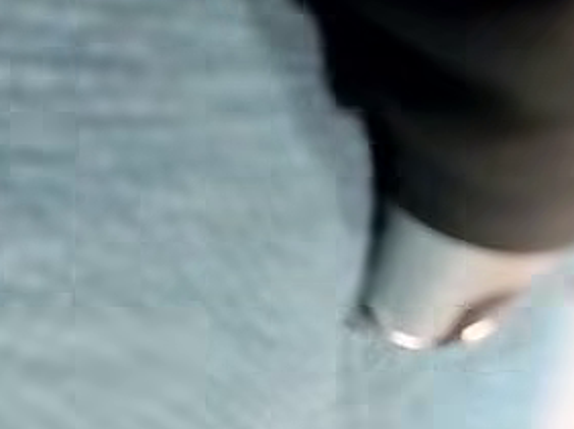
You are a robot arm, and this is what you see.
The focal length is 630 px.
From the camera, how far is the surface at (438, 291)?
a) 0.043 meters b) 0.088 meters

b

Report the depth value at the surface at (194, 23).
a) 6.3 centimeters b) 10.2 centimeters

a

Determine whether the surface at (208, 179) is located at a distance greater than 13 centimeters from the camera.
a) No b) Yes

a

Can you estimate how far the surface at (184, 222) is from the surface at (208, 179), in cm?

0.5 centimeters

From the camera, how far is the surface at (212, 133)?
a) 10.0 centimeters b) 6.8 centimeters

b

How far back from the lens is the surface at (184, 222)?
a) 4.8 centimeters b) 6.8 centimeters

b

